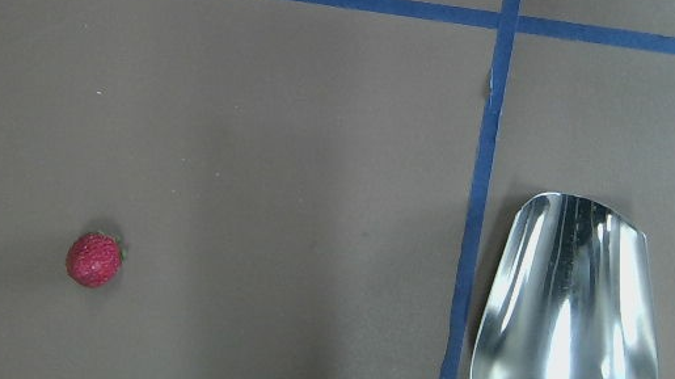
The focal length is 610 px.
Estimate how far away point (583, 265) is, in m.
0.339
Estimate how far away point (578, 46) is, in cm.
35.2
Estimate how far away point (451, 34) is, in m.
0.359
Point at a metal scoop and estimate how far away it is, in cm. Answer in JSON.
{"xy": [566, 356], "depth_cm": 33.5}
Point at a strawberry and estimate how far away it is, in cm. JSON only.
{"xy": [95, 257], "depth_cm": 35.9}
